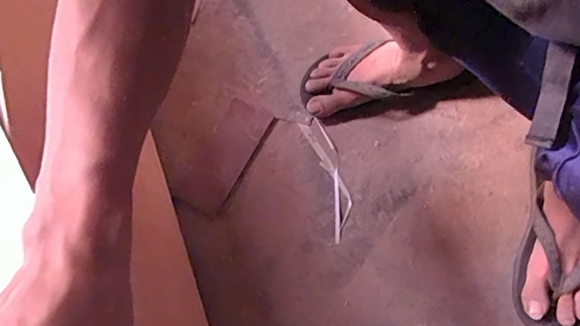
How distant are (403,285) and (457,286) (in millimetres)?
73

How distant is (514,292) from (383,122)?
0.30m

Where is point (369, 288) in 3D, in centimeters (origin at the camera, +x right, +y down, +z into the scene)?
(11.1, 17.4, 60.6)

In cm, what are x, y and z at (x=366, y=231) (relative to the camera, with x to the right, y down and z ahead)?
(11.0, 9.8, 63.2)

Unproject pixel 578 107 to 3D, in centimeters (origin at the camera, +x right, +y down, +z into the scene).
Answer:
(23.7, -4.6, 34.9)

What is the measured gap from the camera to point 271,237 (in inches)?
25.55

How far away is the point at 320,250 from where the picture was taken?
2.075 feet

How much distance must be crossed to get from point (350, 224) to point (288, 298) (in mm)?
135

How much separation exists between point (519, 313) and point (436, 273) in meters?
0.12

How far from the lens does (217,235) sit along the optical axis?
0.65 meters

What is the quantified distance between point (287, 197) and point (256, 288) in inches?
5.41

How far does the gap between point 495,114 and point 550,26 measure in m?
0.38

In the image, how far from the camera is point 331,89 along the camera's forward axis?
681 mm

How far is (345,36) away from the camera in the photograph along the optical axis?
2.443ft

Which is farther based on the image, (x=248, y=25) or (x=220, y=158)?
(x=248, y=25)

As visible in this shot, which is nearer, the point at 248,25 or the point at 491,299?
the point at 491,299

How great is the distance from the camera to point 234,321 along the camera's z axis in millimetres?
607

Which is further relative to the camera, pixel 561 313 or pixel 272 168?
pixel 272 168

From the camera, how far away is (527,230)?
1.940 feet

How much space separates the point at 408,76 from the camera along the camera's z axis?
0.62m

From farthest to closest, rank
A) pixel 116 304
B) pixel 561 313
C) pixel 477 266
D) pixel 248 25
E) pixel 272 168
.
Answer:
pixel 248 25 → pixel 272 168 → pixel 477 266 → pixel 561 313 → pixel 116 304

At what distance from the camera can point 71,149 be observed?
0.866ft

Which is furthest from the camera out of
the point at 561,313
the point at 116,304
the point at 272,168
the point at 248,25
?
the point at 248,25
